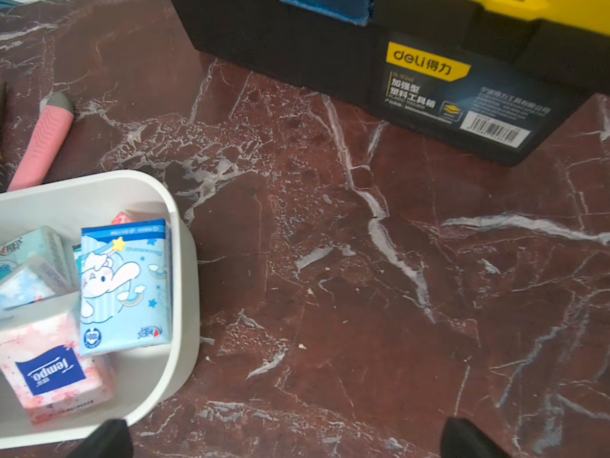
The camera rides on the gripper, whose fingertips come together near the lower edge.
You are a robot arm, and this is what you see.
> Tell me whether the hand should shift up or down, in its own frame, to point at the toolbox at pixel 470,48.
up
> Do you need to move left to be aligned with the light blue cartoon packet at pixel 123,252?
yes
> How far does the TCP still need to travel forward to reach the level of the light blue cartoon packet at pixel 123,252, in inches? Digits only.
4.7
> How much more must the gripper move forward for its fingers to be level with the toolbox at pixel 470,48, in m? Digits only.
0.153
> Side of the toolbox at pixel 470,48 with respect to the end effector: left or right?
right
